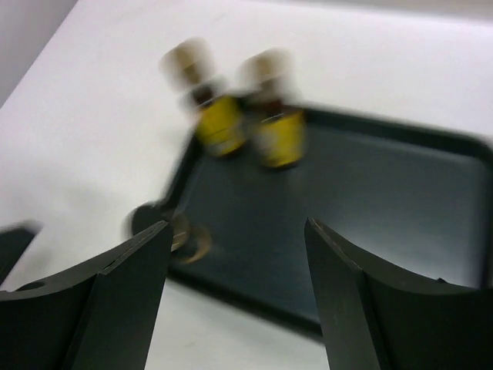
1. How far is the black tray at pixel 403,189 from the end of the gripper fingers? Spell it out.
twenty-five centimetres
